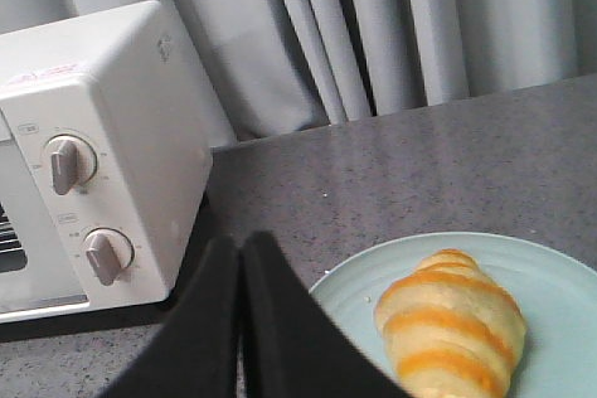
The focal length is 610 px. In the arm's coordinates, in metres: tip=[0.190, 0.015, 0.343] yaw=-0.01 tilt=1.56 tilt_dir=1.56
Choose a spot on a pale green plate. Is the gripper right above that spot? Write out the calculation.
Pale green plate: pixel (577, 378)
Going straight down, the gripper lands: below the picture
Offset right in the picture ≈ 0.120 m
Offset up in the picture ≈ 0.164 m
Picture right, in the arm's axes = (cos(yaw), sin(yaw)) = (cos(-0.01), sin(-0.01)) = (1.000, -0.010)
Picture up, in the arm's axes = (-sin(yaw), cos(yaw)) = (0.010, 1.000)
Move = offset right × picture right + offset up × picture up = 0.120 × (1.000, -0.010) + 0.164 × (0.010, 1.000) = (0.122, 0.163) m
Target = tip + move = (0.190, 0.015) + (0.122, 0.163) = (0.312, 0.178) m
Length of the move = √(0.122² + 0.163²) = 0.204 m
Lined up (within 0.02 m)? 0.204 ≥ 0.02, so no
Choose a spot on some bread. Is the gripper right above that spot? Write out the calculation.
Bread: pixel (451, 326)
Going straight down, the gripper lands: below the picture
Offset right in the picture ≈ 0.063 m
Offset up in the picture ≈ 0.176 m
Picture right, in the arm's axes = (cos(yaw), sin(yaw)) = (cos(-0.01), sin(-0.01)) = (1.000, -0.010)
Picture up, in the arm's axes = (-sin(yaw), cos(yaw)) = (0.010, 1.000)
Move = offset right × picture right + offset up × picture up = 0.063 × (1.000, -0.010) + 0.176 × (0.010, 1.000) = (0.065, 0.175) m
Target = tip + move = (0.190, 0.015) + (0.065, 0.175) = (0.255, 0.190) m
Length of the move = √(0.065² + 0.175²) = 0.187 m
Lined up (within 0.02 m)? 0.187 ≥ 0.02, so no
